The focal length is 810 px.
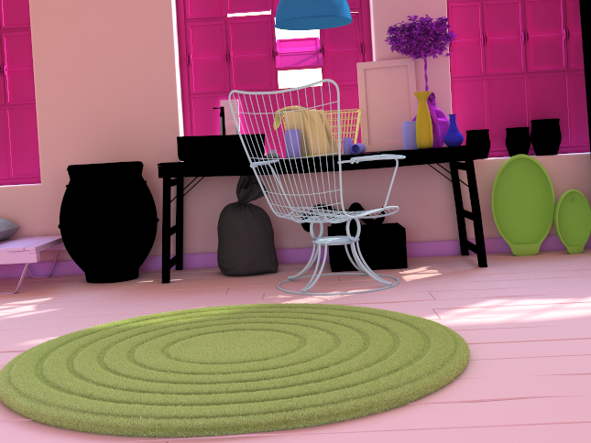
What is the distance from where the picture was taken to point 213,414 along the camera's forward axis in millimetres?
2540

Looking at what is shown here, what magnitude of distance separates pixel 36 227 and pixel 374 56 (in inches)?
114

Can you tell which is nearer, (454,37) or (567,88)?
(454,37)

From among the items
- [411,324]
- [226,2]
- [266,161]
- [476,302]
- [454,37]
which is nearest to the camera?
[411,324]

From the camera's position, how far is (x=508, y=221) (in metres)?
6.08

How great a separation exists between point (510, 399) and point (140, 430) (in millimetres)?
1195

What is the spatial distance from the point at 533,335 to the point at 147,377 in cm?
166

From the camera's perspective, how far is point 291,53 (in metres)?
6.23

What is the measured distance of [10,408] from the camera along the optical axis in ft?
9.40

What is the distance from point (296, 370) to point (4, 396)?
1.05 m

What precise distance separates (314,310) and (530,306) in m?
1.10

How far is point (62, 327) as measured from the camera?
4.23 metres

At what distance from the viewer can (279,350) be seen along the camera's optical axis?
330 centimetres

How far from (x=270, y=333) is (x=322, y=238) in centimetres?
159

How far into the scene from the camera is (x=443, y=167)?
550cm

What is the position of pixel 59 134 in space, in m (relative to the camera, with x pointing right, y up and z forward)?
(-1.80, 0.67, 6.11)

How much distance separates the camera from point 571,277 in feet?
16.1

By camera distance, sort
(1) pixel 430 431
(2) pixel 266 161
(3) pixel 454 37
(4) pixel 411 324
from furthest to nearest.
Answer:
(3) pixel 454 37 → (2) pixel 266 161 → (4) pixel 411 324 → (1) pixel 430 431

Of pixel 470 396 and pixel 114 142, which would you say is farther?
pixel 114 142

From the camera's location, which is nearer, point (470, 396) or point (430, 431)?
point (430, 431)

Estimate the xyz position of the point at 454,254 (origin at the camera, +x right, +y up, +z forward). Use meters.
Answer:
(1.18, -0.25, 6.14)

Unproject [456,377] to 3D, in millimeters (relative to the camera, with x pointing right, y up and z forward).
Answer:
(578, -559, 2979)

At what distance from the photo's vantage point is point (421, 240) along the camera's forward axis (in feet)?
20.2
